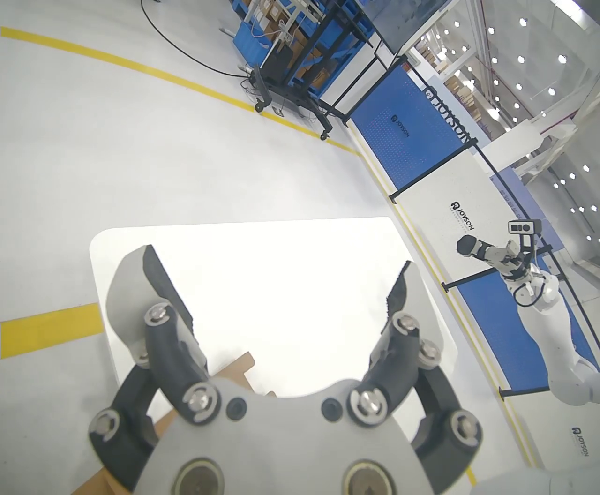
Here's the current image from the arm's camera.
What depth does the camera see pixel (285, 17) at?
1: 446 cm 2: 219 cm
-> 2
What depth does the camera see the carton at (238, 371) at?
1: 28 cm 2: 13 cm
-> 1
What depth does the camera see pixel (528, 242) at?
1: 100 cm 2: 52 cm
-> 2
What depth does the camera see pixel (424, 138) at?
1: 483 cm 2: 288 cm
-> 2
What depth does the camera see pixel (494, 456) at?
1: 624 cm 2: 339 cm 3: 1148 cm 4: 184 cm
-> 4
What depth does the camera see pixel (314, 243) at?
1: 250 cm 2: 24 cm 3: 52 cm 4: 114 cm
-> 3
